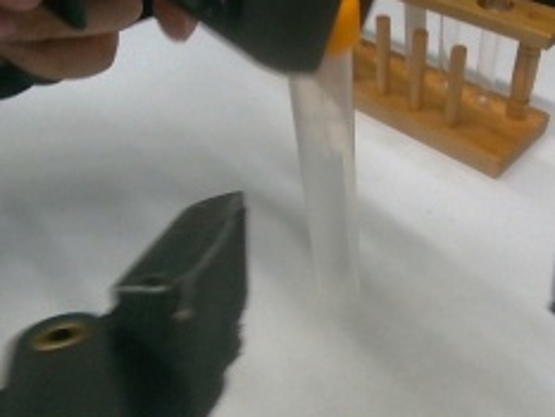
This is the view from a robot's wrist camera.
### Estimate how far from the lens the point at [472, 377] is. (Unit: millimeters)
226 mm

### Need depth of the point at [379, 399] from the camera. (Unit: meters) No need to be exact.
0.23 m

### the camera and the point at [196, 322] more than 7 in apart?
No

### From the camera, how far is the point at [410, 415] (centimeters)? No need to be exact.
22 cm

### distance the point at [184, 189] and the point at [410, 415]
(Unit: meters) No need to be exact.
0.20 m

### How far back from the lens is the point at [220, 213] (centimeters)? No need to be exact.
9 cm

